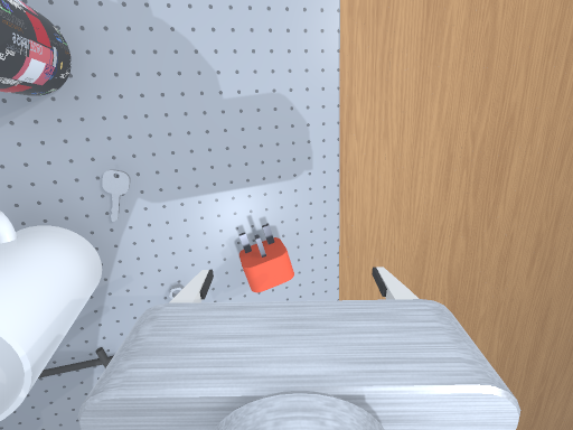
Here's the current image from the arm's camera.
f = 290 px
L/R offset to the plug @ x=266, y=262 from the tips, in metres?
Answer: Something like 0.020 m left.
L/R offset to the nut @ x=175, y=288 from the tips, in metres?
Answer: Something like 0.104 m left.
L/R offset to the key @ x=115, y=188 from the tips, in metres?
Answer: Something like 0.137 m left.
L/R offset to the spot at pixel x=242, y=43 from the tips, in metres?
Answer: Something like 0.038 m left.
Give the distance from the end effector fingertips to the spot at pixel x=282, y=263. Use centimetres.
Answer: It measures 7.2 cm.
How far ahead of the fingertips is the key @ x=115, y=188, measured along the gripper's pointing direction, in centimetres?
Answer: Around 7.2 cm to go.
